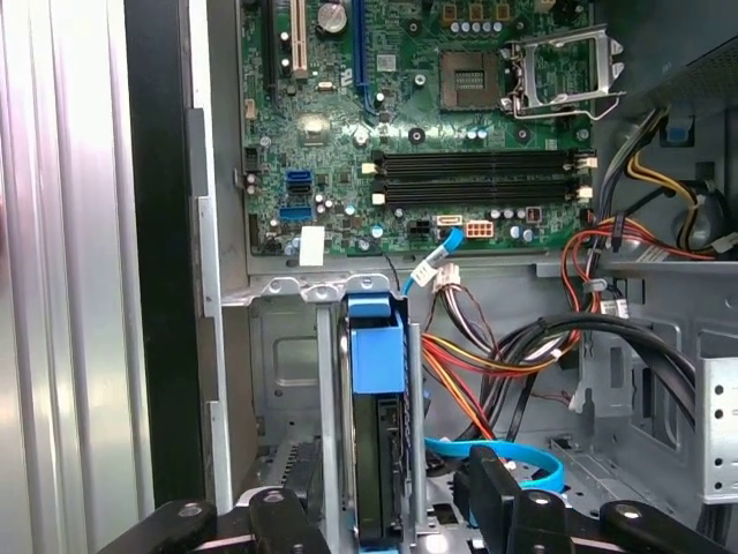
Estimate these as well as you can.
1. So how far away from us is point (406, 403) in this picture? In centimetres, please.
19.2 cm
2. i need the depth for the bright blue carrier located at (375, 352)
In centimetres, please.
18.3 cm
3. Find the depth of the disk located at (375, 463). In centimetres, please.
18.9 cm
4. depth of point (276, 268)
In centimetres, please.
32.5 cm
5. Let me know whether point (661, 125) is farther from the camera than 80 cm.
nope
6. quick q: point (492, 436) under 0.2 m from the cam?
nope
